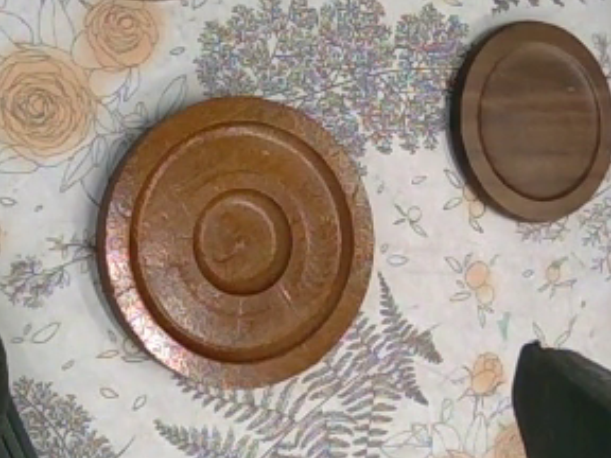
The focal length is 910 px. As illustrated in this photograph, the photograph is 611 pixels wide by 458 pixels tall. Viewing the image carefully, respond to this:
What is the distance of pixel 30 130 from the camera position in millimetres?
318

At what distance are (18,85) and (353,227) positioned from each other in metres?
0.137

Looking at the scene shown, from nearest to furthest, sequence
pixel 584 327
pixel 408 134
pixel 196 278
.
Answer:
pixel 196 278 < pixel 408 134 < pixel 584 327

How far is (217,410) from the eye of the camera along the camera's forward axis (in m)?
0.348

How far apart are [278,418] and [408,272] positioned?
3.27 inches

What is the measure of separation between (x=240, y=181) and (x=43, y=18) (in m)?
0.092

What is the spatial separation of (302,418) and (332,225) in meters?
0.078

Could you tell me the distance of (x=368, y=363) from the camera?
378 mm

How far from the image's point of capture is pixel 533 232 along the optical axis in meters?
0.418

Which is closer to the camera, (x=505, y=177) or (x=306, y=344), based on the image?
(x=306, y=344)

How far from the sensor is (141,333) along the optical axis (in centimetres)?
32.6

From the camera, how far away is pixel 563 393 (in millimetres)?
131

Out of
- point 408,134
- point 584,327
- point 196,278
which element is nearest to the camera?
point 196,278

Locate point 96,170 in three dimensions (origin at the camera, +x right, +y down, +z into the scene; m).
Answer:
(-0.076, -0.021, 0.328)

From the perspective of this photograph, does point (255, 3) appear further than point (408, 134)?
No

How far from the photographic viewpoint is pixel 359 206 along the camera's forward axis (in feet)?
1.200

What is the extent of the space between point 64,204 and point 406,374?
6.26 inches

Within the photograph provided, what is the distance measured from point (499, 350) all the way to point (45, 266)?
0.666ft

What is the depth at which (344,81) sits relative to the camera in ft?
1.230

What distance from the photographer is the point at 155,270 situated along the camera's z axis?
1.082 feet

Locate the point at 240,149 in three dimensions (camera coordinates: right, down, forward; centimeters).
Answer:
(-2.5, -3.0, 34.5)

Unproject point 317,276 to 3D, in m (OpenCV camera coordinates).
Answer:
(0.004, 0.019, 0.359)
